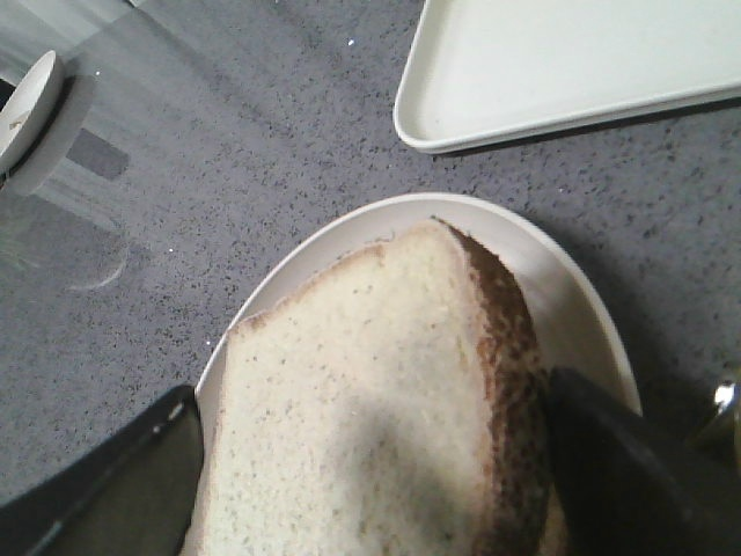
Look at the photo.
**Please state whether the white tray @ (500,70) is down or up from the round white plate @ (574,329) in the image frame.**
Up

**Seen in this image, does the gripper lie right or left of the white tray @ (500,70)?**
Left

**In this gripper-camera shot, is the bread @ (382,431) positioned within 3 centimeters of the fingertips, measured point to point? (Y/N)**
Y

